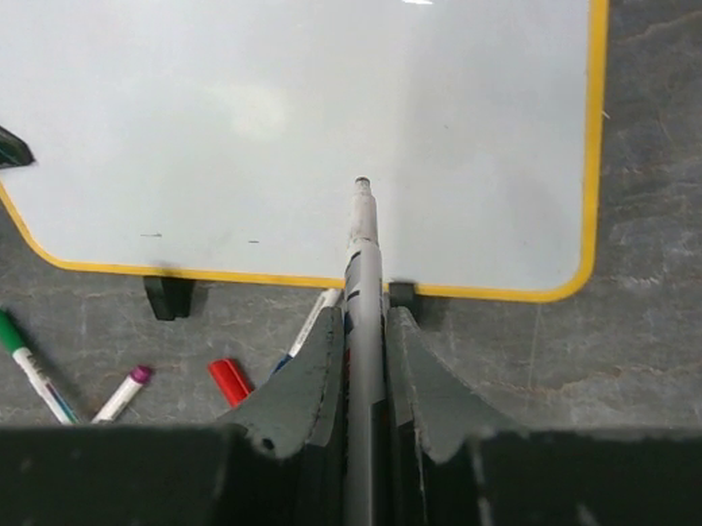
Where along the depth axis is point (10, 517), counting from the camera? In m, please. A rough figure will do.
Looks like 0.03 m.
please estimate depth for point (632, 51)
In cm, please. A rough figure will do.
The camera is 32 cm from point (632, 51).
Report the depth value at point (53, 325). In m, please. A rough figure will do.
Approximately 0.41 m.
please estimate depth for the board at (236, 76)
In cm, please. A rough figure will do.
Maybe 27 cm.
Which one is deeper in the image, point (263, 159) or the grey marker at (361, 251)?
Point (263, 159) is further away.
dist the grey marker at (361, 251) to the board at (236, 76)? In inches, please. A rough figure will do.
Estimated: 6 in.
